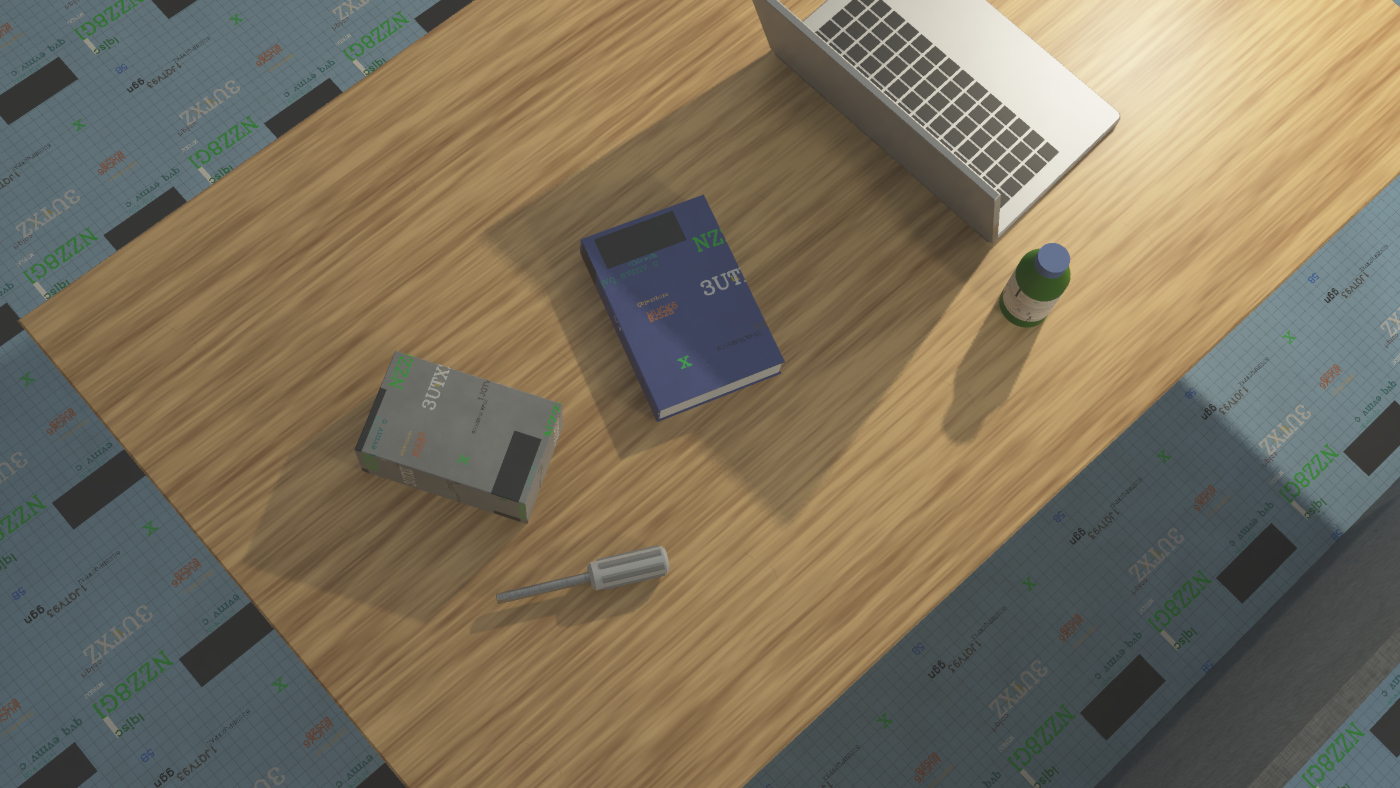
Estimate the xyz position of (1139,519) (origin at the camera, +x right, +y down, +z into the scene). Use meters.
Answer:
(0.581, 0.166, 2.182)

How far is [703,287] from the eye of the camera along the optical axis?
1.553 m

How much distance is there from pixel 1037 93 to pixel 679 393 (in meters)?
0.499

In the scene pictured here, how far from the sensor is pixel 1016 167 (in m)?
1.643

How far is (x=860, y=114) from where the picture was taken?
1.589 metres

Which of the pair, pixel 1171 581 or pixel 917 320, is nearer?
pixel 917 320

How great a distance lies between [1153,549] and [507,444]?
3.482ft

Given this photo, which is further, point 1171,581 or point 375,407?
point 1171,581

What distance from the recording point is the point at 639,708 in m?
1.442

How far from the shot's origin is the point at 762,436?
5.046 ft

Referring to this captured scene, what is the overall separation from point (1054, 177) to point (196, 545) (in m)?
1.154

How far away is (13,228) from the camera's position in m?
2.210

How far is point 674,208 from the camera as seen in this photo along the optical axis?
1.579 metres

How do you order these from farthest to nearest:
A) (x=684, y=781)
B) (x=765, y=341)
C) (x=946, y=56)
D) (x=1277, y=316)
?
(x=1277, y=316) → (x=946, y=56) → (x=765, y=341) → (x=684, y=781)

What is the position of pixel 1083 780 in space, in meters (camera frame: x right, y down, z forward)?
(0.478, 0.482, 2.057)

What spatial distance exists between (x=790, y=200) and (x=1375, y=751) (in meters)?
1.108

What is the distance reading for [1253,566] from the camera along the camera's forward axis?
217.1 cm
